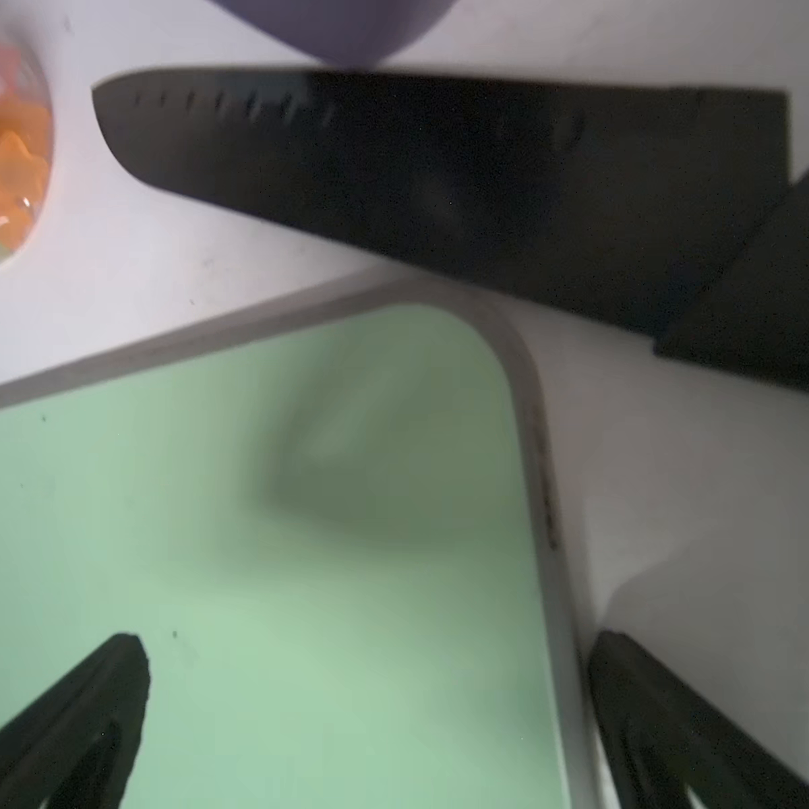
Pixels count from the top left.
the knife at (454, 181) vs the purple mug at (335, 29) gripper proximity = knife
